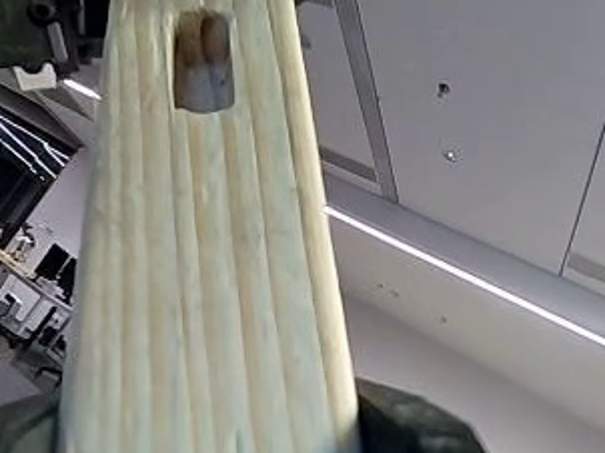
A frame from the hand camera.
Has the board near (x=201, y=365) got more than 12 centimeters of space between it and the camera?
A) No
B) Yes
A) No
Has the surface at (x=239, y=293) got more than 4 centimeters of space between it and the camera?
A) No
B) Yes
B) Yes
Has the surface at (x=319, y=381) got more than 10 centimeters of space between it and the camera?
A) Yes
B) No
B) No
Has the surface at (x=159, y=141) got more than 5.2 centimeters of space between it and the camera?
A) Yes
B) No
A) Yes
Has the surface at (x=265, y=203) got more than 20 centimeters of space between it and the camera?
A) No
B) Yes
A) No
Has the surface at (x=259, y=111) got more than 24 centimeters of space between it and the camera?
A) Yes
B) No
B) No
